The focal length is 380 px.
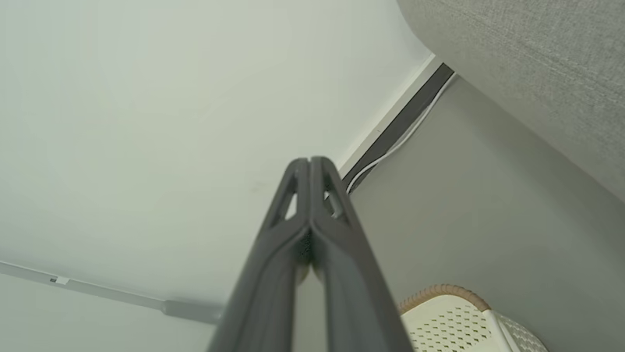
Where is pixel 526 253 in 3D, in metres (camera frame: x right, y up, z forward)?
(0.268, -0.096, 0.501)

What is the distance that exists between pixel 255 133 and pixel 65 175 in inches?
15.07

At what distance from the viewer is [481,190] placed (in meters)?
0.585

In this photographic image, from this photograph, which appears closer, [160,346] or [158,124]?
[158,124]

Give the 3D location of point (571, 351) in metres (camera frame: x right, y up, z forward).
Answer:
(0.267, -0.180, 0.417)

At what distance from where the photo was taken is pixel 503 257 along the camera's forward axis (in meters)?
0.526

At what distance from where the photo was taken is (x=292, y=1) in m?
0.597

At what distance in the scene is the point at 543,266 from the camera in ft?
1.562

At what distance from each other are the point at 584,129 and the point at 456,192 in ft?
1.281

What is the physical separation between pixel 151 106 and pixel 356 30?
1.282 ft

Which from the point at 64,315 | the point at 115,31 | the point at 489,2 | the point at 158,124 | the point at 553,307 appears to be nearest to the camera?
the point at 489,2

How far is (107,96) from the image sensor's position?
647 mm

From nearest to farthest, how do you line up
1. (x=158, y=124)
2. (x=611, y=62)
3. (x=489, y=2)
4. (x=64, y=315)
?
(x=611, y=62), (x=489, y=2), (x=158, y=124), (x=64, y=315)

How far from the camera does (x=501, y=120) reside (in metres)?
0.590

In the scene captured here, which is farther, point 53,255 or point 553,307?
point 53,255

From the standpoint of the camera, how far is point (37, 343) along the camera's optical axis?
78.4 centimetres

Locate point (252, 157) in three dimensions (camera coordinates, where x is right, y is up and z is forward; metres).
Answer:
(-0.123, 0.040, 0.791)

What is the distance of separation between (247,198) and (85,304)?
457 mm

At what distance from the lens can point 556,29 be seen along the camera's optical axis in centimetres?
23.1

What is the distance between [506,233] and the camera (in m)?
0.534

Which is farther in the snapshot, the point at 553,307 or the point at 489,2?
the point at 553,307

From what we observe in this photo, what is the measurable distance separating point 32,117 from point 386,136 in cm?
66.6

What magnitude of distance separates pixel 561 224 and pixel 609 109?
307mm
